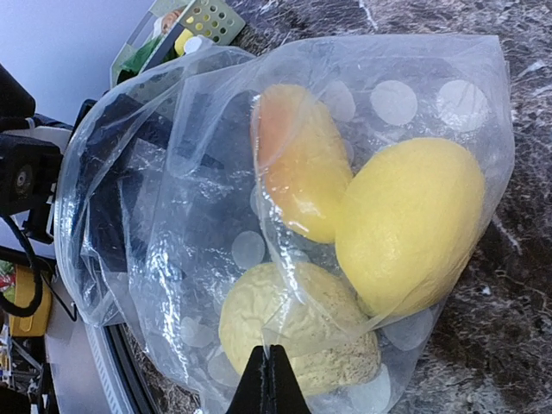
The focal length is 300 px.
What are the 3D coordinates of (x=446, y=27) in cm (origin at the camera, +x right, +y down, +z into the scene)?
(13.2, -13.3, 16.3)

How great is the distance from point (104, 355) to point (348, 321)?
0.399 metres

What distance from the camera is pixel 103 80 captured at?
612 mm

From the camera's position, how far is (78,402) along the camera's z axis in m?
0.412

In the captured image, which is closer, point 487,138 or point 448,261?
point 448,261

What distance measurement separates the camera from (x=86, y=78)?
1.912 ft

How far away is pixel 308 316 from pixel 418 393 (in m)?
0.081

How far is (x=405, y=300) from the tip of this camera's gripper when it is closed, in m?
0.064

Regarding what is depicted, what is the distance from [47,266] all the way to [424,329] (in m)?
0.932

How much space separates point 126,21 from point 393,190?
0.759 metres

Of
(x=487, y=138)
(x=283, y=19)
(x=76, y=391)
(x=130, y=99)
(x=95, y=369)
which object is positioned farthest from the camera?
(x=76, y=391)

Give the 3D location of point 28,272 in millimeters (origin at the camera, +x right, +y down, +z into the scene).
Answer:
(-692, 189, 645)

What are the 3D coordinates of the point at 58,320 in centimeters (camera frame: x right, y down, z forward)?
(-53.7, 28.8, 58.5)

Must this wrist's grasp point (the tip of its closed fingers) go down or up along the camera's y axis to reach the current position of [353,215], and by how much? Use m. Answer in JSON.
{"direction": "up", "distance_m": 0.049}

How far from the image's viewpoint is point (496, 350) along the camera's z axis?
0.340 feet

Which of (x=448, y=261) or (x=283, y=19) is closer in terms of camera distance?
(x=448, y=261)

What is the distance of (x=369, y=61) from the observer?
190 millimetres

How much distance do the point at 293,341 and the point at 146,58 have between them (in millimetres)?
407

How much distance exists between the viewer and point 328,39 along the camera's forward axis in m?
0.225

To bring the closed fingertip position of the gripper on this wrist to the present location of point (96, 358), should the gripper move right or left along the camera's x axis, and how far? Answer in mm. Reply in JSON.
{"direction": "left", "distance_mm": 275}

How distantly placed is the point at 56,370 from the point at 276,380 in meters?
0.814

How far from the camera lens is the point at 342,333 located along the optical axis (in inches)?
4.66

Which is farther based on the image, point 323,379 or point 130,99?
point 130,99

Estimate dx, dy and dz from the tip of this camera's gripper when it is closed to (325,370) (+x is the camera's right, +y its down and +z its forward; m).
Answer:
(0.024, 0.019, 0.020)

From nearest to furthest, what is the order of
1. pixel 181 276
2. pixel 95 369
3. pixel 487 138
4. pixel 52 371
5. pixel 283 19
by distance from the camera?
pixel 487 138 < pixel 181 276 < pixel 283 19 < pixel 95 369 < pixel 52 371

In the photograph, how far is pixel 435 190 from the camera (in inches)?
4.30

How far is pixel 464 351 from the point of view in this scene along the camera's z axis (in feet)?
0.376
